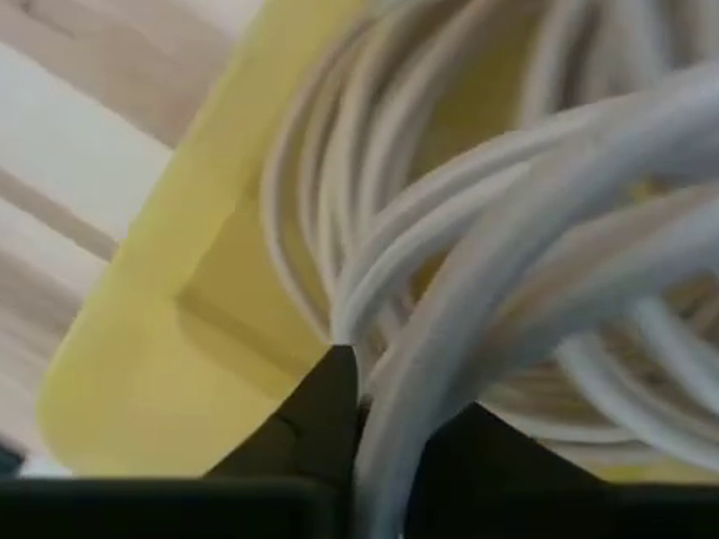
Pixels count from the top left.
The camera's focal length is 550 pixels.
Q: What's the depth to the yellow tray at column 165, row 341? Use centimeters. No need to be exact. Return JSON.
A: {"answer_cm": 18}
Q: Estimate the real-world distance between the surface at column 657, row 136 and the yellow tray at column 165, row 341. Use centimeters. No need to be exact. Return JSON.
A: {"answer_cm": 16}
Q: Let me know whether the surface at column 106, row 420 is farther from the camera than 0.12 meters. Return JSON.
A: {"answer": true}
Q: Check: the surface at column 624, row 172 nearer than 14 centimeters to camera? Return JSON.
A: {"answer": true}
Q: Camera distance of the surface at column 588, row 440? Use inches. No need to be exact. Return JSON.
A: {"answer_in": 5}
